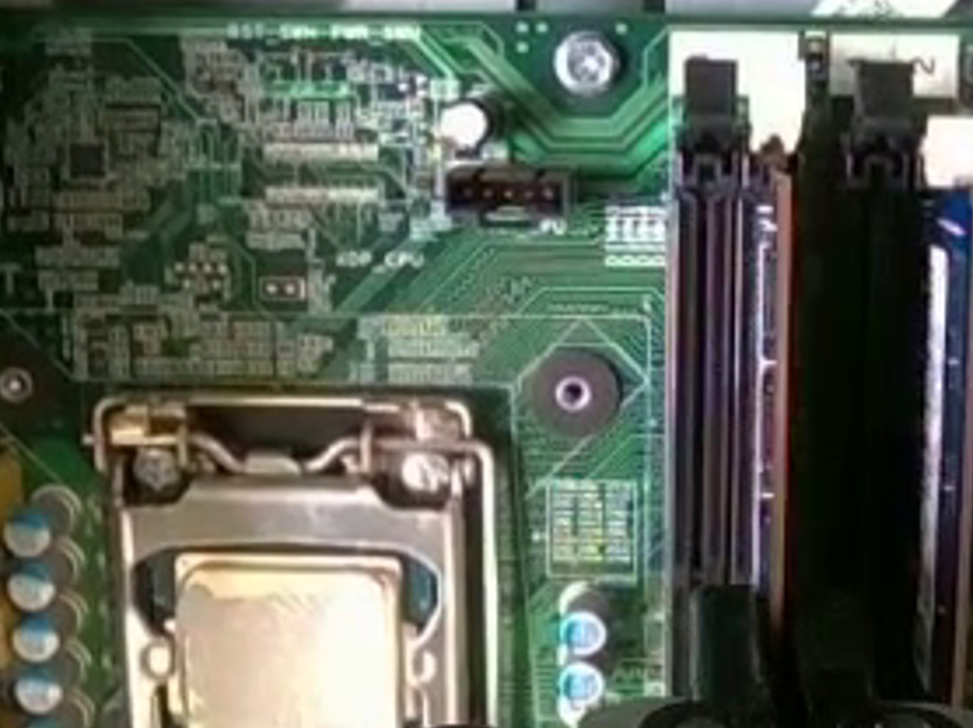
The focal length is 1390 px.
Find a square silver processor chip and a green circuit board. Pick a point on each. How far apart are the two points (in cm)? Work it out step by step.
Square silver processor chip: pixel (288, 642), depth ≈ 18.6 cm
Green circuit board: pixel (187, 204), depth ≈ 18.1 cm
Offset in the image plane ≈ 6.0 cm
Depth offset = 18.6 - 18.1 = 0.5 cm
Distance = √(offset in the image plane² + depth offset²) = √(6.0² + 0.5²) = 6.0 cm
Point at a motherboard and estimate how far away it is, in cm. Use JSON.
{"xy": [92, 421], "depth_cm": 18.5}
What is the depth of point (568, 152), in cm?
18.0
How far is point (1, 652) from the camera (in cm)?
18.3
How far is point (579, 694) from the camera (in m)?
0.189
